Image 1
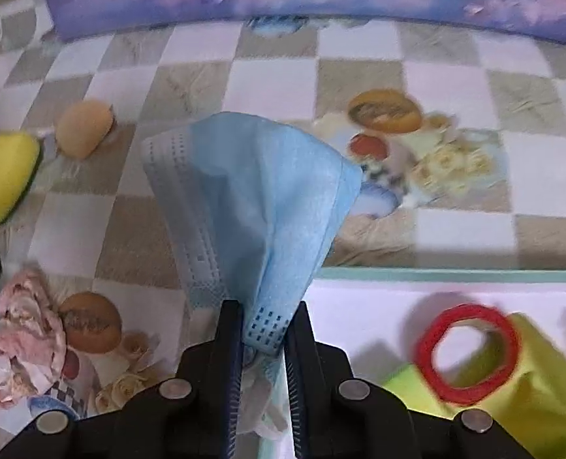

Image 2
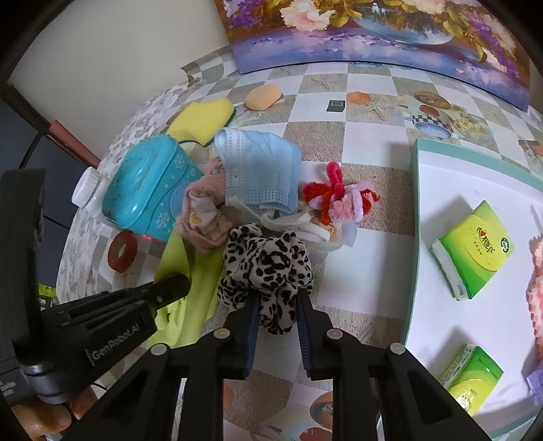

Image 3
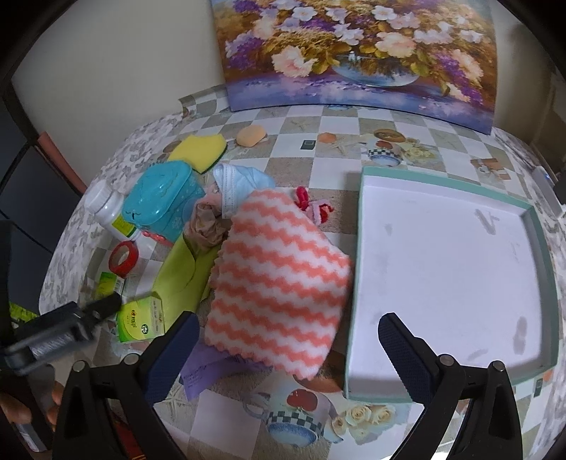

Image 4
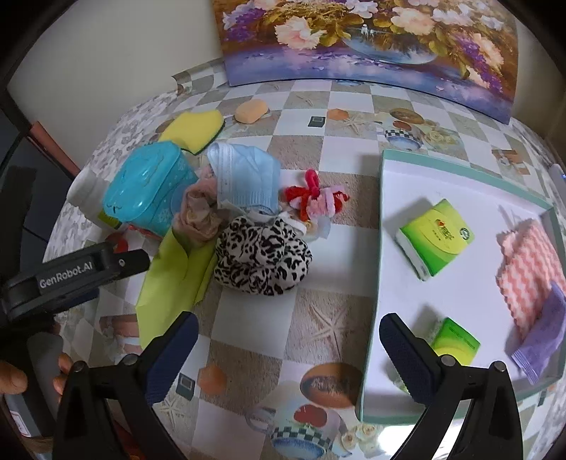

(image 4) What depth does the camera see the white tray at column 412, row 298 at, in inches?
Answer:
6.0
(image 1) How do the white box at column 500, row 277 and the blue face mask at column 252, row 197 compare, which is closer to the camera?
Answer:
blue face mask
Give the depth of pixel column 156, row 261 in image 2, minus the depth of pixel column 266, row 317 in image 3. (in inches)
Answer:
1.8
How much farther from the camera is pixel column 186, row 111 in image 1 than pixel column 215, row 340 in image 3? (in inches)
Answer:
5.1
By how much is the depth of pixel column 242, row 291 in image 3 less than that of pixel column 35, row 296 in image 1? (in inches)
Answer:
2.0
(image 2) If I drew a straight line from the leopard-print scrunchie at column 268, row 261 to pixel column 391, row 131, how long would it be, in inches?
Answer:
7.1
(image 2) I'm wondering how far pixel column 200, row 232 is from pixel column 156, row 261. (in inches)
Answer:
3.6
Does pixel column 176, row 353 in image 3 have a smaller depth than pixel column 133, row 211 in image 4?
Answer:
yes
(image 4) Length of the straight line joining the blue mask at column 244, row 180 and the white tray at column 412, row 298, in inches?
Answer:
6.9
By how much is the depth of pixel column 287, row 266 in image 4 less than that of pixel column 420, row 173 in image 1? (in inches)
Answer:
3.2
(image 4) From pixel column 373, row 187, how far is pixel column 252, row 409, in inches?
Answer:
9.2
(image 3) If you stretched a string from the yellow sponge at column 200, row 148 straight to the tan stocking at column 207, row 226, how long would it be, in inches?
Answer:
6.8
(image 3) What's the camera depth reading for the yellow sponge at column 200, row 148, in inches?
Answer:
12.0
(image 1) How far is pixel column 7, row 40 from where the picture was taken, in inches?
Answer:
14.7
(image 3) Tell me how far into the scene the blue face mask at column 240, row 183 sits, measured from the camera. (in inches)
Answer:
8.8
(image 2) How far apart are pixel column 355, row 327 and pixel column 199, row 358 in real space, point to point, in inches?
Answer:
4.1
